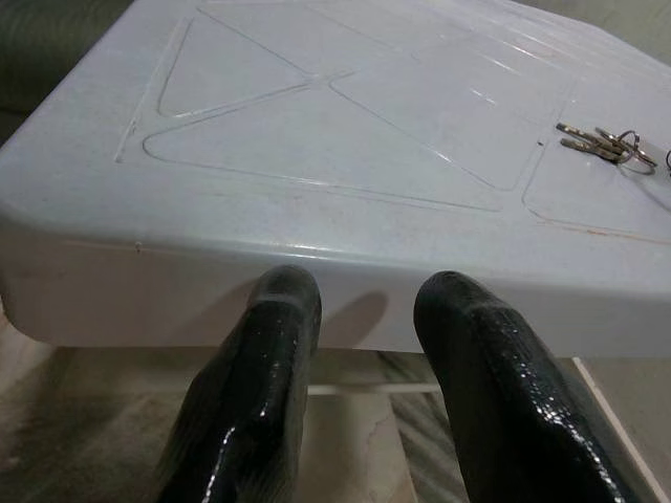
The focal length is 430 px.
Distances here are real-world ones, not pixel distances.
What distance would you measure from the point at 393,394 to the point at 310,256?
0.861 m

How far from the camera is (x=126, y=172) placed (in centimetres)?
12.4

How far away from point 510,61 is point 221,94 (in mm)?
315

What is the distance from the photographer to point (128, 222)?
110 millimetres

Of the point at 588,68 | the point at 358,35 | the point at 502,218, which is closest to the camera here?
the point at 502,218

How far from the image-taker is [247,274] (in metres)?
0.120

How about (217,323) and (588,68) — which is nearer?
(217,323)

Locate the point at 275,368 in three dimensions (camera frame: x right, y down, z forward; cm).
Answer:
(-1.0, 1.7, 6.3)

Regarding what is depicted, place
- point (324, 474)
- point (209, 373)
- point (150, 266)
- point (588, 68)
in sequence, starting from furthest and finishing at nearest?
point (324, 474) > point (588, 68) > point (150, 266) > point (209, 373)

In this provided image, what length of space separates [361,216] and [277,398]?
0.089m

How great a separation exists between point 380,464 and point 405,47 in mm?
767

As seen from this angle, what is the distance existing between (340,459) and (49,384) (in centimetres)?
59.2

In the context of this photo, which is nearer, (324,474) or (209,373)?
(209,373)

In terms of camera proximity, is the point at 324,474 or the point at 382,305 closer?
the point at 382,305

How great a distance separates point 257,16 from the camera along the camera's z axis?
28.1 cm

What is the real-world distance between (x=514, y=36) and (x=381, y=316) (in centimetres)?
49.2

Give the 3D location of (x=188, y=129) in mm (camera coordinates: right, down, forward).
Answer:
(-54, -44, 151)

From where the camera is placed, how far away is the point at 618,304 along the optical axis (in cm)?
16.7

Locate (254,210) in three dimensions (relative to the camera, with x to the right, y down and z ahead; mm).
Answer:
(-26, -13, 129)

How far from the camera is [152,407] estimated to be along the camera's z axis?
84.0 cm

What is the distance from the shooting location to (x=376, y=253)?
0.130 meters

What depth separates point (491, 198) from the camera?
178 millimetres

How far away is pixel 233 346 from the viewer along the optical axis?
6.7 cm
